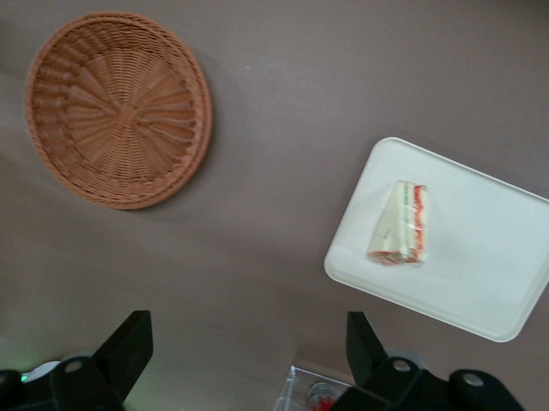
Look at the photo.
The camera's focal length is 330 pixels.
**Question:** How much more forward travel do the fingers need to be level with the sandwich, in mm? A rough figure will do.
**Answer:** 337

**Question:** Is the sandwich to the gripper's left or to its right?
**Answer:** right

